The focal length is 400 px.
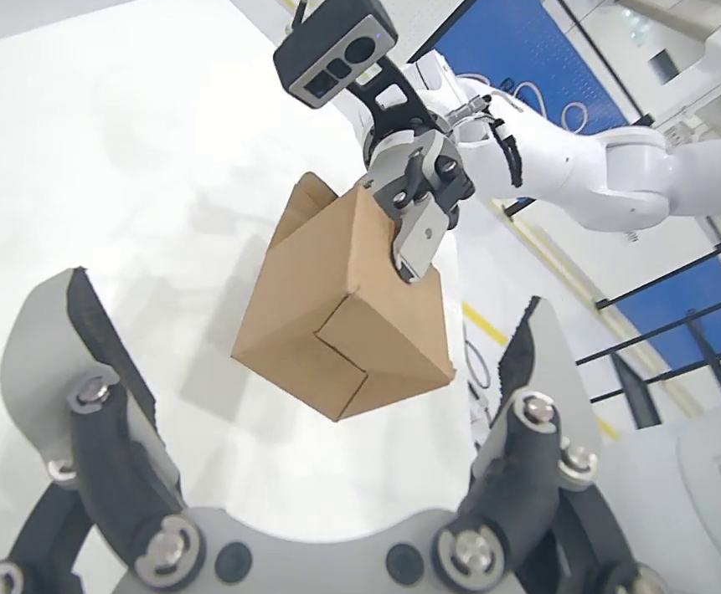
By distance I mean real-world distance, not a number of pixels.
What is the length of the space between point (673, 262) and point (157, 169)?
399.8 cm

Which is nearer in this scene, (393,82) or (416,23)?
(393,82)

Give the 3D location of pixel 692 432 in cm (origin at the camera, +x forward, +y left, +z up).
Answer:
(45.9, -36.6, -14.9)

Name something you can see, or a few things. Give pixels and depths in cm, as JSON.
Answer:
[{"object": "carton", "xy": [332, 325], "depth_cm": 17.2}]

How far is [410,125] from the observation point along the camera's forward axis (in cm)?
29.5

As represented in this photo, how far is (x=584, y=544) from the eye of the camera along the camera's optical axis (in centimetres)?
7.5

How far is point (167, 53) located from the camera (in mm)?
404

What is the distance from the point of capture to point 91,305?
8.5 centimetres

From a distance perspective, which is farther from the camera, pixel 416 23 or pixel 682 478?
pixel 416 23

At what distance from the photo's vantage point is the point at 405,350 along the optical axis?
0.181 meters

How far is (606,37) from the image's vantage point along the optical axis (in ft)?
15.494

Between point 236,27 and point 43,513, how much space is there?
25.79 inches

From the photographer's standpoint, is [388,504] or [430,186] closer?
[430,186]

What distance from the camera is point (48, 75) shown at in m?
0.282

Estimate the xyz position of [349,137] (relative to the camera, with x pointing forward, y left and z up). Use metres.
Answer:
(0.640, 0.017, 0.258)

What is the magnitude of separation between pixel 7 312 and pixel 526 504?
25.5cm

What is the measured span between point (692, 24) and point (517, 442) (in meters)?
6.663

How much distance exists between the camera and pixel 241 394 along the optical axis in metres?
0.284
